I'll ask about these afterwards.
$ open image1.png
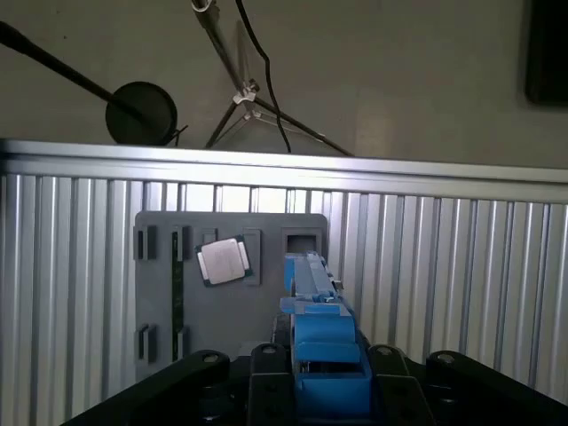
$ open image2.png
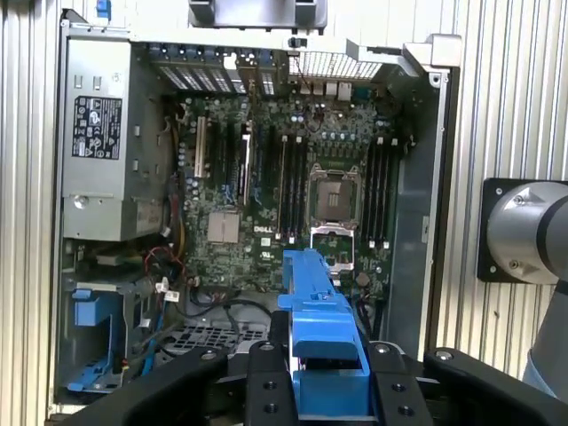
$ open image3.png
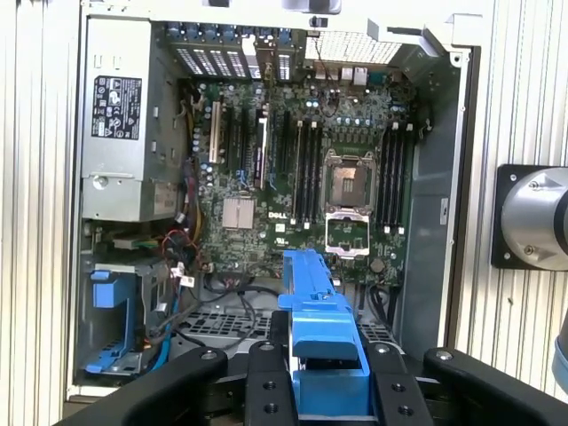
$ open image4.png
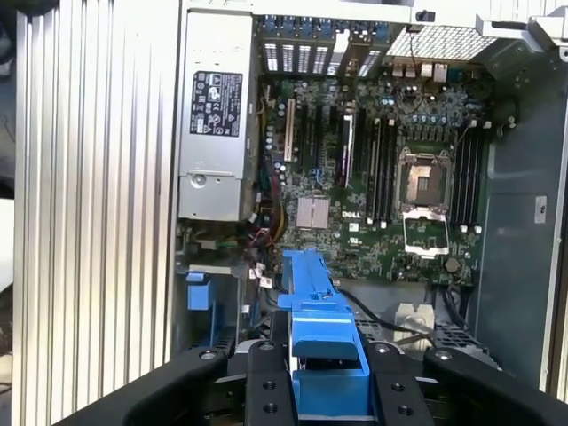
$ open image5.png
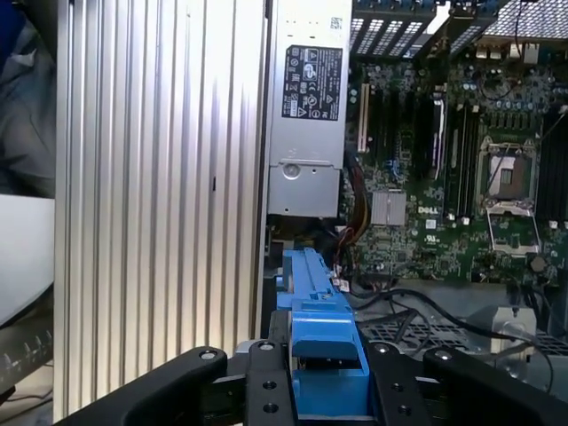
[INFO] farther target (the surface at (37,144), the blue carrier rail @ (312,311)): the surface at (37,144)
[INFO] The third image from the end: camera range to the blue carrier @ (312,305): 5.0 inches
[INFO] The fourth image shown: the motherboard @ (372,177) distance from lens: 19.9 inches
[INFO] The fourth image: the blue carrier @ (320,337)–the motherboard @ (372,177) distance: 16.8 inches
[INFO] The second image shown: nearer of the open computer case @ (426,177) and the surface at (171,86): the open computer case @ (426,177)
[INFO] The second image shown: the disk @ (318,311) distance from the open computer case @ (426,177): 12.8 inches
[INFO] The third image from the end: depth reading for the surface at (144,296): 15.5 inches
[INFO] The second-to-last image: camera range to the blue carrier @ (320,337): 4.2 inches
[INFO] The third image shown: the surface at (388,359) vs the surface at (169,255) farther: the surface at (169,255)
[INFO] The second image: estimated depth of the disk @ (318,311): 5.0 inches
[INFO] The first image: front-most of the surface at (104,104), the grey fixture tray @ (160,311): the grey fixture tray @ (160,311)
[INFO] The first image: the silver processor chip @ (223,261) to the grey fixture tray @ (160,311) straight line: 3.4 inches
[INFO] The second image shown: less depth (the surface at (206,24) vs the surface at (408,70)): the surface at (408,70)
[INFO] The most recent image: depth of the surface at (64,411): 20.0 inches
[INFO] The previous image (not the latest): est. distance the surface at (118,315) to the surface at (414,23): 22.0 inches
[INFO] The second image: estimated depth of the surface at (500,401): 3.6 inches
